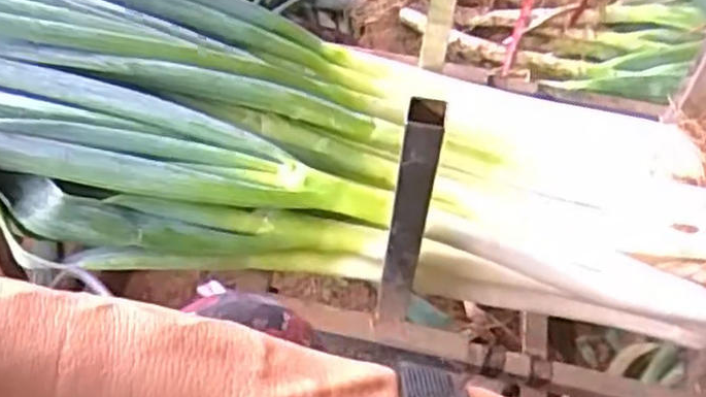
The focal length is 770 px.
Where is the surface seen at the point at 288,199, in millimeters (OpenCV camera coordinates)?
(-51, 0, 592)

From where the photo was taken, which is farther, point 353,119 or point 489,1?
point 489,1

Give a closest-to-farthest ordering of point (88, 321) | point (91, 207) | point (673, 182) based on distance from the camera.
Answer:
point (88, 321) → point (91, 207) → point (673, 182)

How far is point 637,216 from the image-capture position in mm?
711

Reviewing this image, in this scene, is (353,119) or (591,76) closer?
(353,119)

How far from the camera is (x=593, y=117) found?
30.41 inches

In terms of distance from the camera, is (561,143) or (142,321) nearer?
(142,321)

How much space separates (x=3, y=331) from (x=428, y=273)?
1.409 feet

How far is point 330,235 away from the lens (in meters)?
0.616

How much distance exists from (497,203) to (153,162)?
278mm

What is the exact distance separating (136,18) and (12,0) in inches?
4.22

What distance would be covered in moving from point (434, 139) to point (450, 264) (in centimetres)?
17.6

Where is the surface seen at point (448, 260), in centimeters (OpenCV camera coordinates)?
(7.4, 4.7, 62.0)

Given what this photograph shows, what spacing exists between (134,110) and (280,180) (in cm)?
13.5

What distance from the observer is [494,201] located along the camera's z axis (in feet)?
2.092

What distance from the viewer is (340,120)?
65.2 centimetres

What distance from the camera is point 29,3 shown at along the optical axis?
0.634 metres

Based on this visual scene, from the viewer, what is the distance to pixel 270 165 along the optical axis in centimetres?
59.6

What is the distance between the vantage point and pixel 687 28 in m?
0.949

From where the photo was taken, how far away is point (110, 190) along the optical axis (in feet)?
1.896

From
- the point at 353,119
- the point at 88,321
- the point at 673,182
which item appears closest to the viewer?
the point at 88,321

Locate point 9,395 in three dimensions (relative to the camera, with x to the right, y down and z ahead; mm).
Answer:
(-111, 63, 248)

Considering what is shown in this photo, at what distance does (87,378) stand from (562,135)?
60.1 cm
